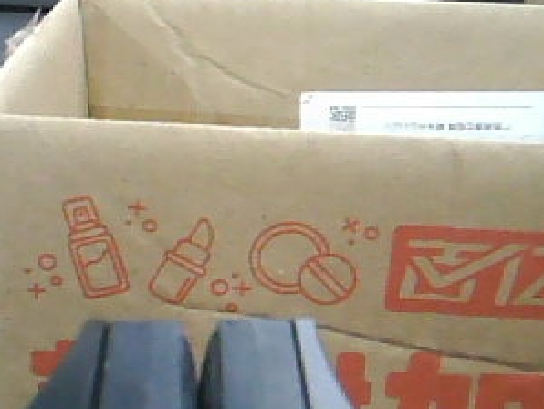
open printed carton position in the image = column 375, row 325
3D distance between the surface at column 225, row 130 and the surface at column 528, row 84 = 20.6 cm.
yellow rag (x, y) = Not in view.
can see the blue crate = No.
